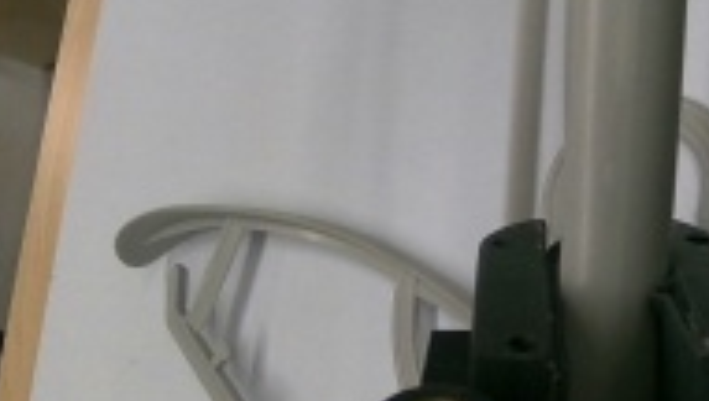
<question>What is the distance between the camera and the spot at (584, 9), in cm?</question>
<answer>Approx. 8.6 cm.</answer>
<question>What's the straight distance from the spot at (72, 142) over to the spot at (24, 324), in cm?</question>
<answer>Approx. 11.6 cm.</answer>
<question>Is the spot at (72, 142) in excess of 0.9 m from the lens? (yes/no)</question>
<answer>No.</answer>
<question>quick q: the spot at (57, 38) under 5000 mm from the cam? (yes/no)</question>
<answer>Yes.</answer>
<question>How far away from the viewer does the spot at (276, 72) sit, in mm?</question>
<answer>Approx. 381 mm.</answer>
